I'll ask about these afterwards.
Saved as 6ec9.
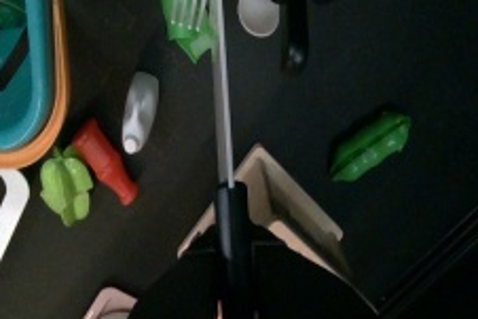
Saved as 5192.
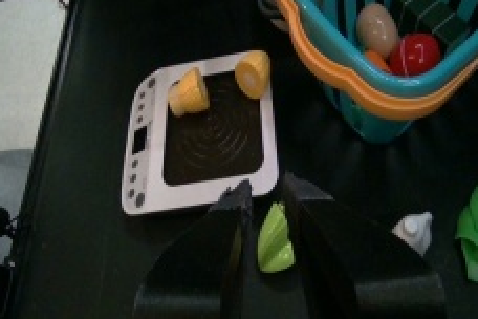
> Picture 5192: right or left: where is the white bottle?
right
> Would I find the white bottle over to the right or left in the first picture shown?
left
